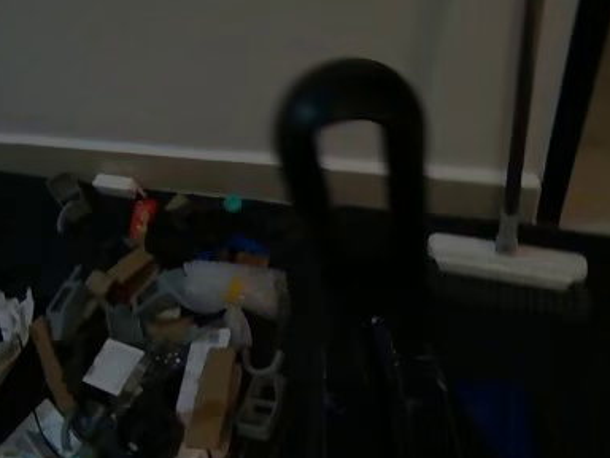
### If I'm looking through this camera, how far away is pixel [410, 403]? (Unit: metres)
about 0.075 m

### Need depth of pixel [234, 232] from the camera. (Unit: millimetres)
about 1038 mm

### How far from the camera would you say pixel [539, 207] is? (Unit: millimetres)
about 942 mm

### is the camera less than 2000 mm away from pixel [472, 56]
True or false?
true

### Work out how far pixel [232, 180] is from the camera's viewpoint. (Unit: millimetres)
about 1062 mm

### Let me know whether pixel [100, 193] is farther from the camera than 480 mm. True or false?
true

